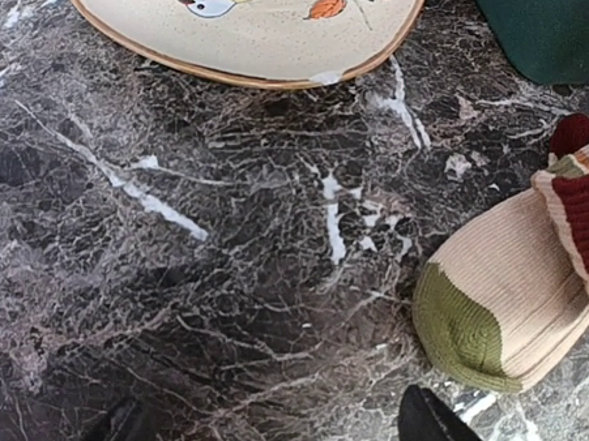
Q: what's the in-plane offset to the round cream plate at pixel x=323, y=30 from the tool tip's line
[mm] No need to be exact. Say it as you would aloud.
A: right by twenty-six millimetres; up by sixty-five millimetres
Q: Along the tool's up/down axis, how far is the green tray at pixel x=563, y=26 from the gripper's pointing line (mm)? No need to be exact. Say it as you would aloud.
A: up by eighty millimetres
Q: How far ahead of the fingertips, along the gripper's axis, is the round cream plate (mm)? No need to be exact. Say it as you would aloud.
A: one hundred sixty-five millimetres
